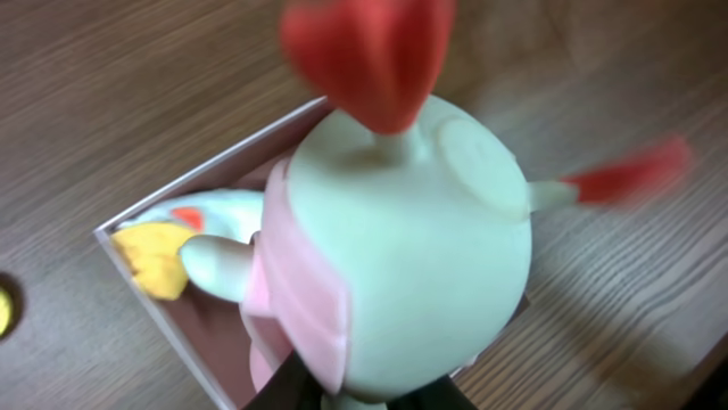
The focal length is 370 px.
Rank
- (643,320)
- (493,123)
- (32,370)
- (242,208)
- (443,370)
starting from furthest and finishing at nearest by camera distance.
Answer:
1. (643,320)
2. (493,123)
3. (32,370)
4. (242,208)
5. (443,370)

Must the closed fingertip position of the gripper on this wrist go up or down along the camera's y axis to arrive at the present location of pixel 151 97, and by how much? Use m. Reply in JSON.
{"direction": "up", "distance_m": 0.118}

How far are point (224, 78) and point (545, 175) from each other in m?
0.307

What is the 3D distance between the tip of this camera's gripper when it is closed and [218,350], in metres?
0.201

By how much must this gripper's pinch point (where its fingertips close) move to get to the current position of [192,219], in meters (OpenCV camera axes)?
(-0.096, -0.026, 0.110)

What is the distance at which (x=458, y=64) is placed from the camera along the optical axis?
35.0 centimetres

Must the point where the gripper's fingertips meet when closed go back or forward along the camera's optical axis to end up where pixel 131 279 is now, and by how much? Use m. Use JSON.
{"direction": "forward", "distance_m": 0.097}

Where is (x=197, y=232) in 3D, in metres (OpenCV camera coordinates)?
(-0.093, 0.015, 0.203)

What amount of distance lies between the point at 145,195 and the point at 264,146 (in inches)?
4.39

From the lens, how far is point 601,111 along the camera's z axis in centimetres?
38.3

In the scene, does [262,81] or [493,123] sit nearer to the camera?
[262,81]

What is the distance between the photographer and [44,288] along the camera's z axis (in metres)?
0.261

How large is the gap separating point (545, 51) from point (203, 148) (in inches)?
13.42

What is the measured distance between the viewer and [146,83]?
0.938 feet

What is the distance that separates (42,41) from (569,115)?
1.509 feet

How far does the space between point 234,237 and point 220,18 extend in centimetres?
19.7

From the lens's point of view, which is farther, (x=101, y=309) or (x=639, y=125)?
(x=639, y=125)

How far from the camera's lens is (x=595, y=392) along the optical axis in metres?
0.358

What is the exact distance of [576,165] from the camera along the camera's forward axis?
371 mm

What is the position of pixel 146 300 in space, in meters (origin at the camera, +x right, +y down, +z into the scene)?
(-0.118, 0.050, 0.196)

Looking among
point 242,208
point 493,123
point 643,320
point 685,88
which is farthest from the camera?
point 685,88

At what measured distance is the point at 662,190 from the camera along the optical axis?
1.298 ft

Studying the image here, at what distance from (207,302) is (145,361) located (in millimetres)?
62

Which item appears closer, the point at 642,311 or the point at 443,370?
the point at 443,370

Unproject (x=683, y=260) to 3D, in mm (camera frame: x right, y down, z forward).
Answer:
(343, 59, 394)

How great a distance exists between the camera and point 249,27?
0.307 meters

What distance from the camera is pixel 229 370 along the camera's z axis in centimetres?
24.4
